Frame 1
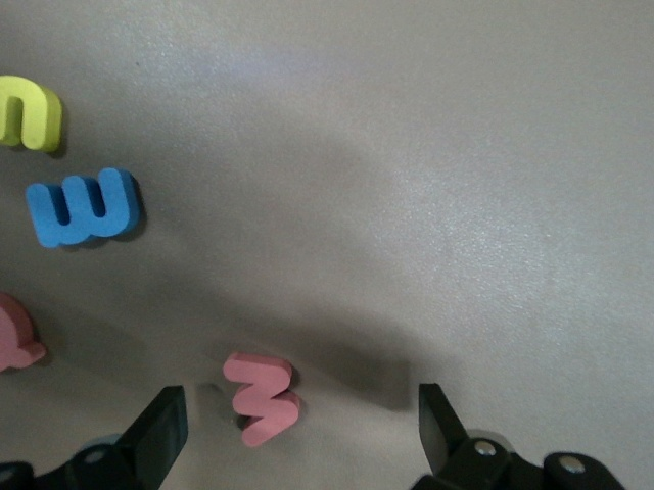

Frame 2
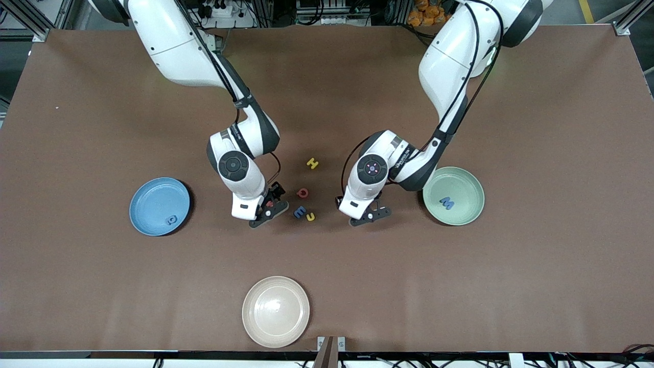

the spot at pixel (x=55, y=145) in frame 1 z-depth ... 14.6 centimeters.
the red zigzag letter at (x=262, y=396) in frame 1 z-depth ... 14.9 centimeters.
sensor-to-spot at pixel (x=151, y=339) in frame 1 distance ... 15.5 centimeters.
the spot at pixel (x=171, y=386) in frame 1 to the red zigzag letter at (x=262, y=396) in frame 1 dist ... 3.3 centimeters.
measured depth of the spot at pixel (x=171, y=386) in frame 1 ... 14.4 centimeters.
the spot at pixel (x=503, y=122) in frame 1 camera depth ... 14.4 centimeters.
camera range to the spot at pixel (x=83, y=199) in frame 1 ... 14.2 centimeters.
